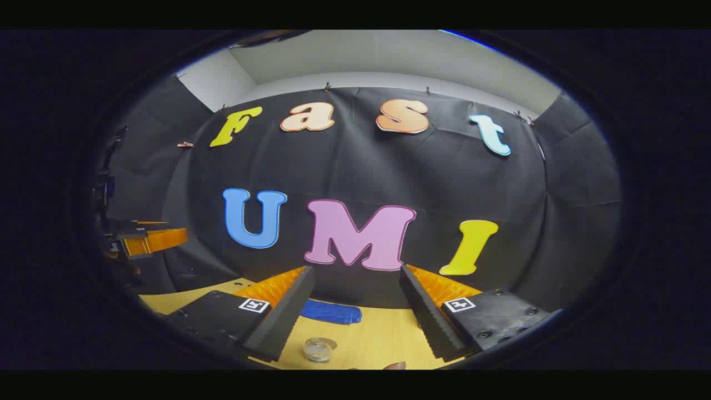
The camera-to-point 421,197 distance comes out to 57.4 cm.
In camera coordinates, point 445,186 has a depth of 55.4 cm.
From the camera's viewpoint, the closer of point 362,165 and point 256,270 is point 362,165.
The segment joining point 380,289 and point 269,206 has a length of 61.5 cm.
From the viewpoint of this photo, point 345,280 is 64.2 cm away.
